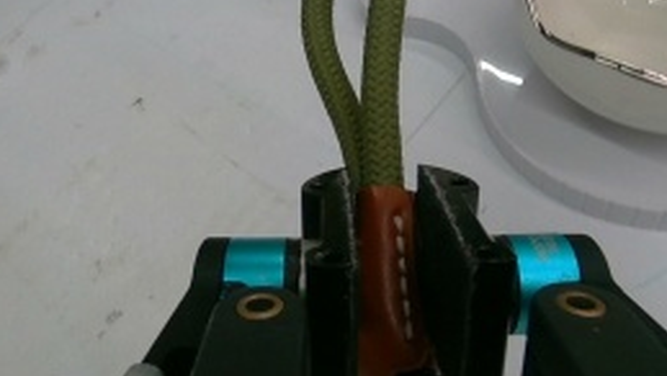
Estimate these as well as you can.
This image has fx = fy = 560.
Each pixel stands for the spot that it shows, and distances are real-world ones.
Pixel (403, 318) and pixel (212, 199) are 8.7 inches apart.
Pixel (614, 50) and pixel (199, 11) are 10.4 inches apart.
Pixel (382, 86) and pixel (521, 225) are 6.4 inches apart.
